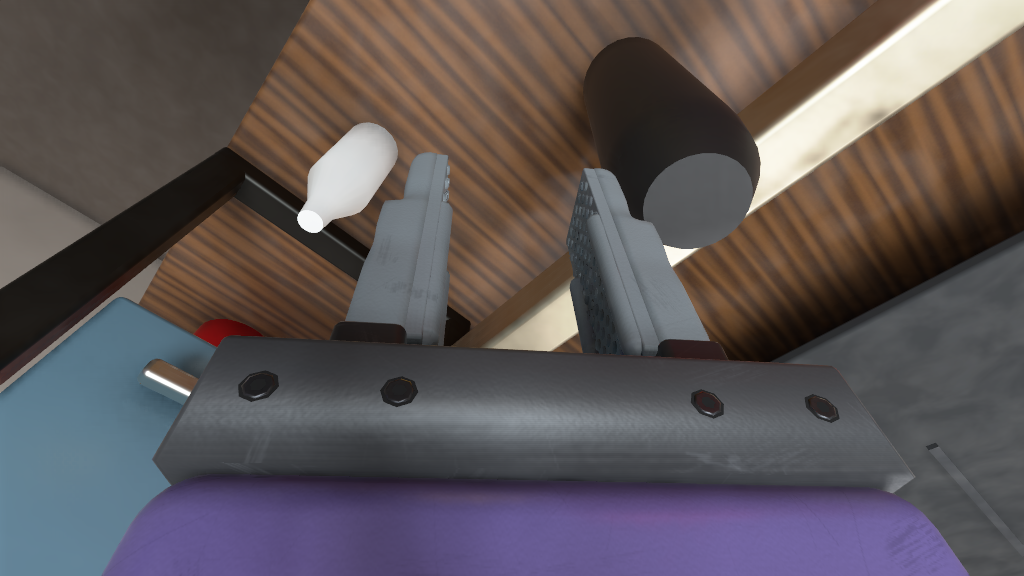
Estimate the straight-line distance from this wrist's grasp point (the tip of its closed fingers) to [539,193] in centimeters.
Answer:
26.7

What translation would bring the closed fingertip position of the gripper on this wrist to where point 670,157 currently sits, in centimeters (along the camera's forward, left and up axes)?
(3.5, -6.4, 2.4)

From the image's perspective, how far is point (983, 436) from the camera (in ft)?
1.302

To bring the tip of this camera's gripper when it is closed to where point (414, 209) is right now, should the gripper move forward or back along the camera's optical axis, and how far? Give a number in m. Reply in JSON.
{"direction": "back", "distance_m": 0.039}

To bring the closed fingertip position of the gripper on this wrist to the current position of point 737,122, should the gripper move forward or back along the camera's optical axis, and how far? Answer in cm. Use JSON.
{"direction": "forward", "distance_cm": 4.2}

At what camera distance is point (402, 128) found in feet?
1.257

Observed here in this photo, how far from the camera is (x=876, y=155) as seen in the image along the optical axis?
37.5cm

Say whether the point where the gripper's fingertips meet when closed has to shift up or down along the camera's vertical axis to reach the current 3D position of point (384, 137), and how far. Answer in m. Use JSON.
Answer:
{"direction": "up", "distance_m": 0.093}

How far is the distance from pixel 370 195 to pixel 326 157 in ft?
0.124

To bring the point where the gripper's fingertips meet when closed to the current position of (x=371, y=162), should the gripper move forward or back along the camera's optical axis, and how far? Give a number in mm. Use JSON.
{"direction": "forward", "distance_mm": 190}

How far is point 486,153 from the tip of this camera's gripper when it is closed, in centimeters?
25.6

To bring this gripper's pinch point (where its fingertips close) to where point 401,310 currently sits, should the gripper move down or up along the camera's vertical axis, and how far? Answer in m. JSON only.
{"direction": "down", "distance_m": 0.033}

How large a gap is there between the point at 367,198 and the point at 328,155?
38 mm

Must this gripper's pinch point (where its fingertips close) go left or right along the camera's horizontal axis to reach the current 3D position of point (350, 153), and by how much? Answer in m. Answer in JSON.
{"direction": "left", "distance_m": 0.115}

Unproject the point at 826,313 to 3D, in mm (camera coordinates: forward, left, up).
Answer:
(471, -320, -26)

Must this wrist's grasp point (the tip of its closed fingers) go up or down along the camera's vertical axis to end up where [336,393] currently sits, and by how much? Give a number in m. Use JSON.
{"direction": "down", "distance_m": 0.042}

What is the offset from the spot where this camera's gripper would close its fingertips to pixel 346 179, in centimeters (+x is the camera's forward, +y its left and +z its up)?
(16.3, 11.2, 4.5)

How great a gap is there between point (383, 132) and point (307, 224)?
0.125 meters

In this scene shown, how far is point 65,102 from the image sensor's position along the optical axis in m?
1.147

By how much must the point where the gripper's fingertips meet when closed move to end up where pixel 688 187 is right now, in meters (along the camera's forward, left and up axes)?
(0.039, -0.072, 0.013)
